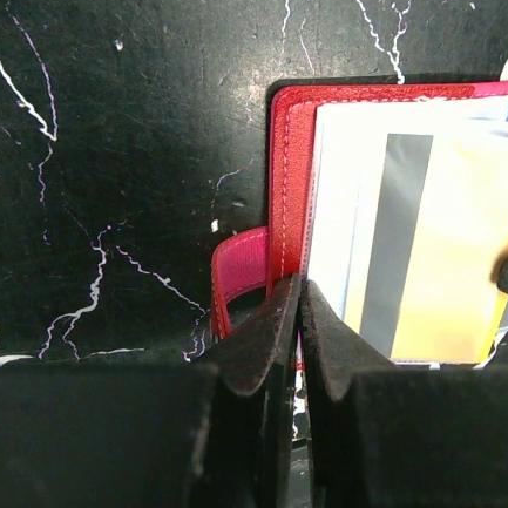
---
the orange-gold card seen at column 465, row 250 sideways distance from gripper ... 5 cm to the right
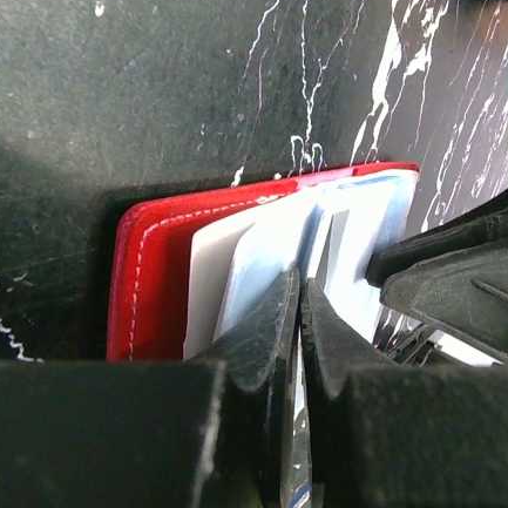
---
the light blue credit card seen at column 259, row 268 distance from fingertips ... 2 cm
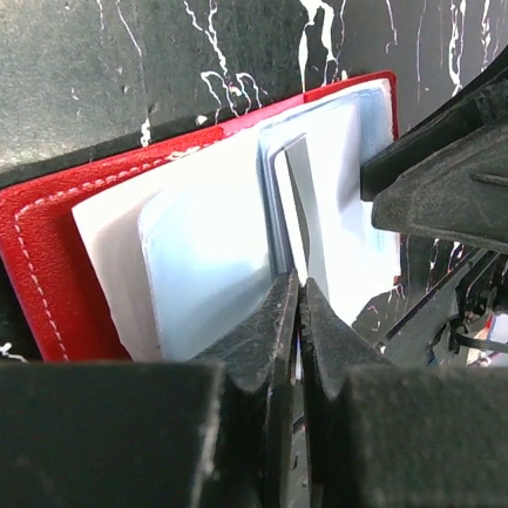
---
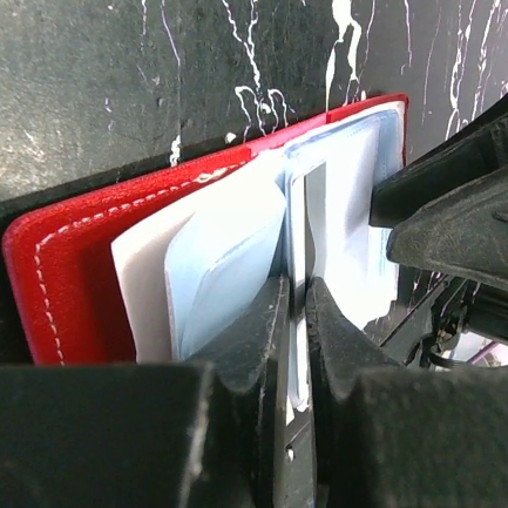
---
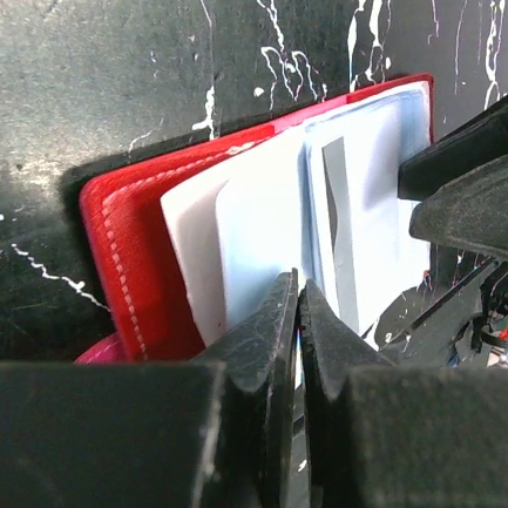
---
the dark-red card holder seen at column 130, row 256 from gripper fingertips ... 6 cm
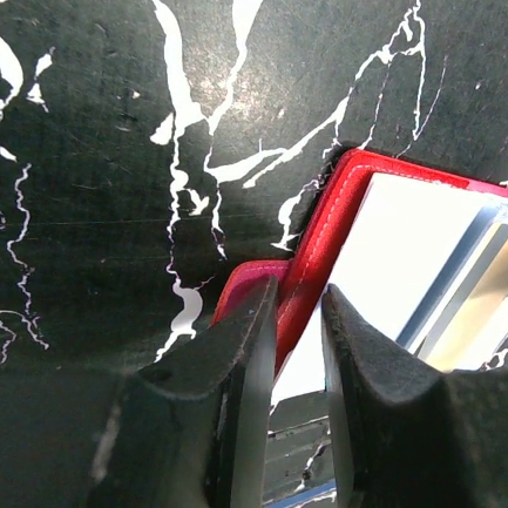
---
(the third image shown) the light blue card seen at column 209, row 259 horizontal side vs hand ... Left
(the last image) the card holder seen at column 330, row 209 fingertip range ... 3 cm
